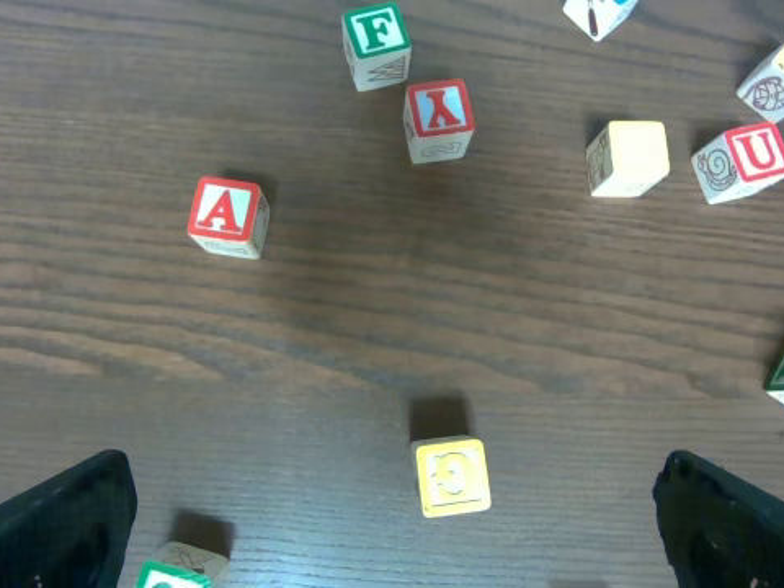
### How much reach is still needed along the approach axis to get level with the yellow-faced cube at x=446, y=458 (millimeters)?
Around 106 mm to go.

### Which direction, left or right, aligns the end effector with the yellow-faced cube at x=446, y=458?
I'd say right.

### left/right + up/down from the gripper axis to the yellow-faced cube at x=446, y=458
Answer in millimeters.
Move the gripper 25 mm to the right and 94 mm down.

